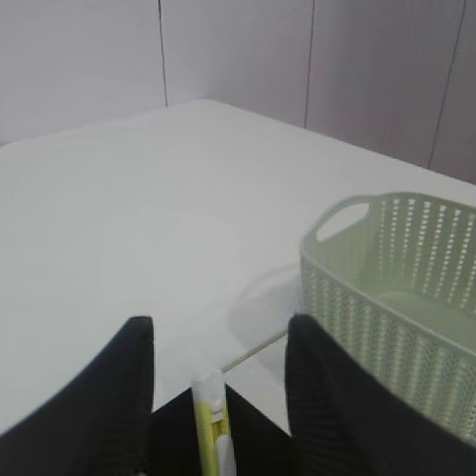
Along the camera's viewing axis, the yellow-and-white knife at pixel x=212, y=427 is 21 centimeters out.
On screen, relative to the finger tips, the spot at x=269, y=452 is lower.
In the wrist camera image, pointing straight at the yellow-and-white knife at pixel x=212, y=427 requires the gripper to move down.
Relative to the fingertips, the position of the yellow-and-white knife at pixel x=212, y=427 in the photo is lower.
